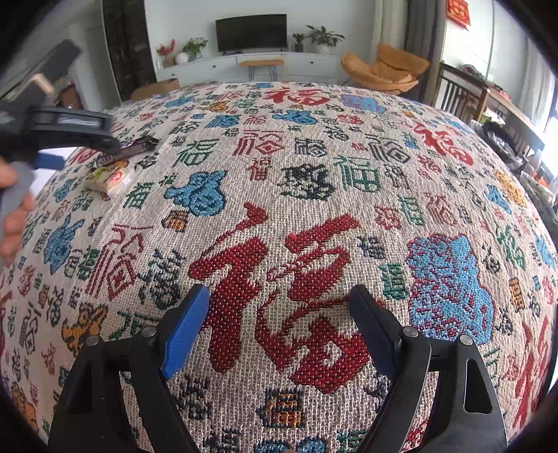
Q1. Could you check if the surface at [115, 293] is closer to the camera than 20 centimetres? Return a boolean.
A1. True

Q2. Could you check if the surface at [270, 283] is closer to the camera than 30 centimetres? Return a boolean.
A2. True

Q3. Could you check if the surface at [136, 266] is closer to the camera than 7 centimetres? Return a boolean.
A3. False

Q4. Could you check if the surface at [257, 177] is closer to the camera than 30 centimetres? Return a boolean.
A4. True

